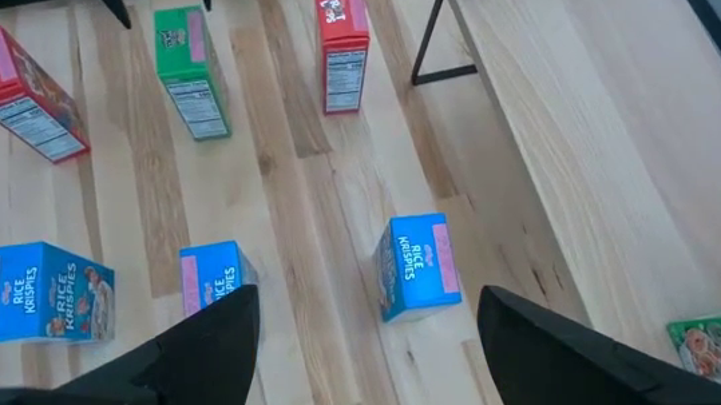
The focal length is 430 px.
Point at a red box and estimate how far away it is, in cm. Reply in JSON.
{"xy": [343, 22], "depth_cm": 39.1}
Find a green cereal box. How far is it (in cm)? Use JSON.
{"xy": [714, 340], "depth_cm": 25.8}
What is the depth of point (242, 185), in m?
0.475
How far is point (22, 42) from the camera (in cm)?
52.1
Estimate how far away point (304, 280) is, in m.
0.447
